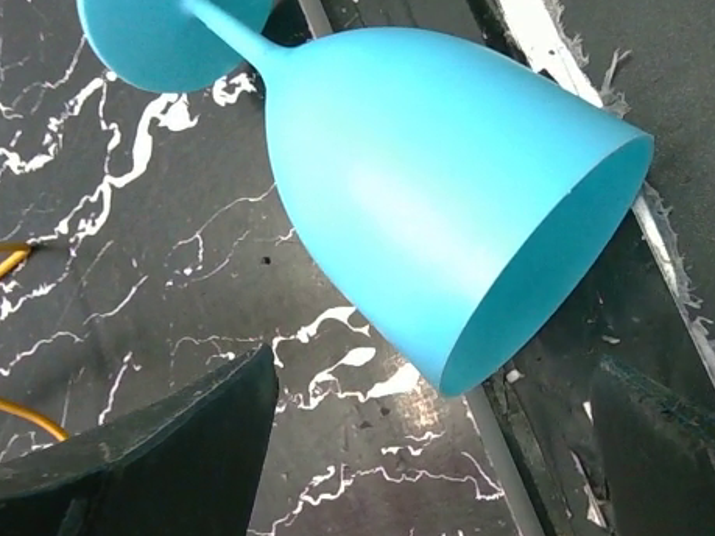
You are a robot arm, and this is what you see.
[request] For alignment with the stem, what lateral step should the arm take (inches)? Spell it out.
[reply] Left: three inches
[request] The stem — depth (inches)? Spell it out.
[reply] Eight inches
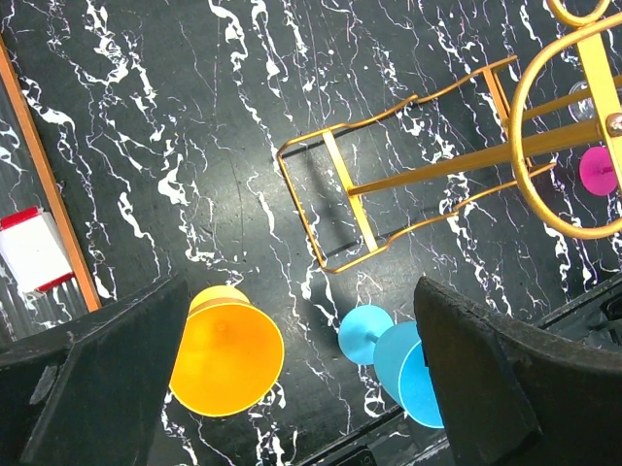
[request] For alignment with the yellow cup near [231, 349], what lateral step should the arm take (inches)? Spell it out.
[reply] Left: three inches
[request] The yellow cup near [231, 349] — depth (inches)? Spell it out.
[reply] Fourteen inches
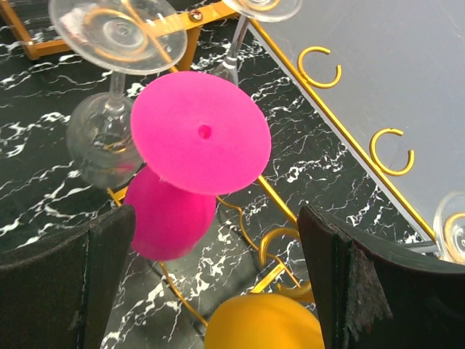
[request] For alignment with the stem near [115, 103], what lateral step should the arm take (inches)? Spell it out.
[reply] Left: three inches
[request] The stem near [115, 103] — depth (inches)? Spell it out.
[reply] Eight inches
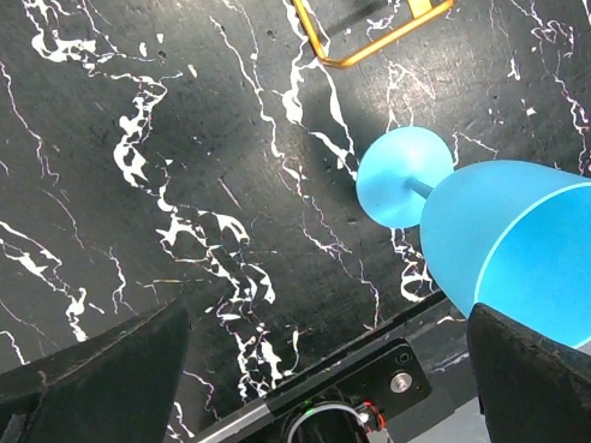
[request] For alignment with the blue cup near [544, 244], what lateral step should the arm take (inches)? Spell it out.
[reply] Right: four inches
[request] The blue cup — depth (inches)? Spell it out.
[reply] Nine inches
